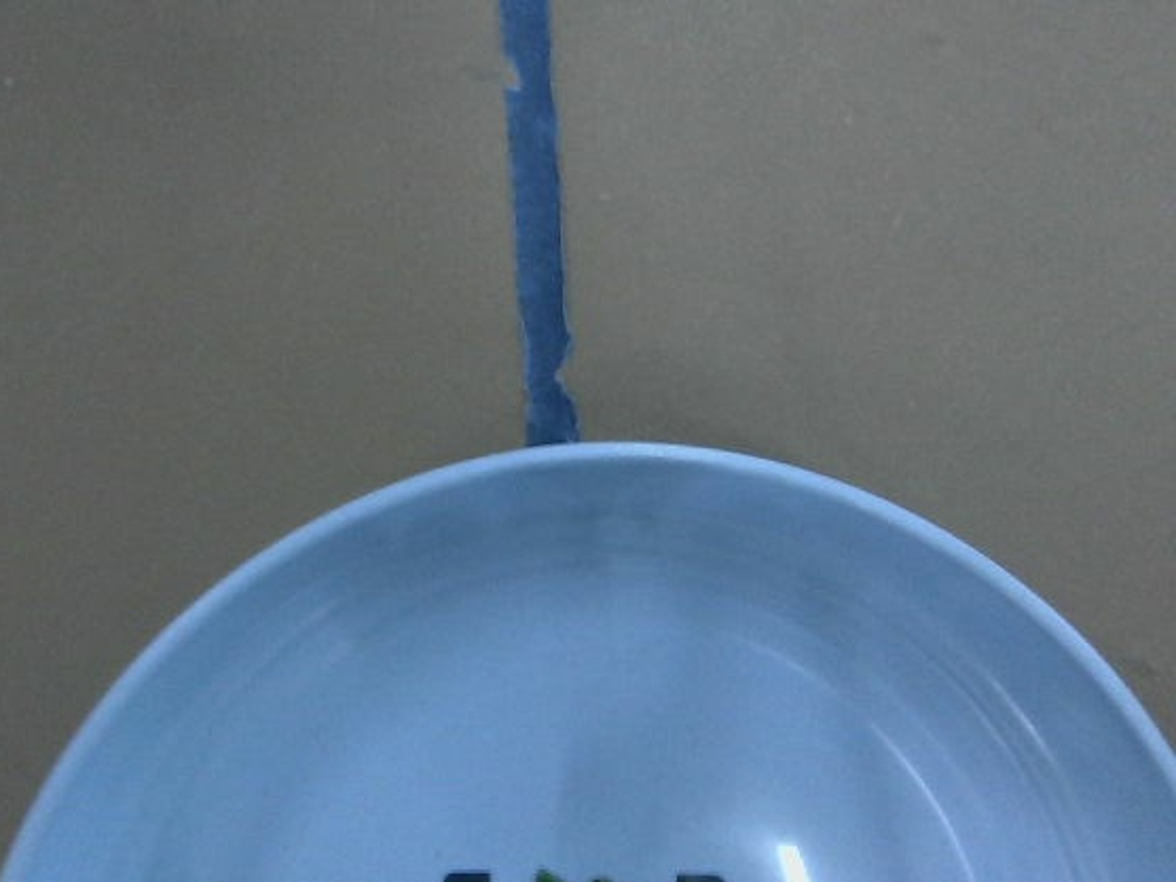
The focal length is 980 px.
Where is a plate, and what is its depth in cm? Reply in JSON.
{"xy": [605, 618], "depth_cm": 17.8}
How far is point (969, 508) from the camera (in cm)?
18.2
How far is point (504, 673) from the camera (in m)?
0.177
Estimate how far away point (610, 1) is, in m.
0.190
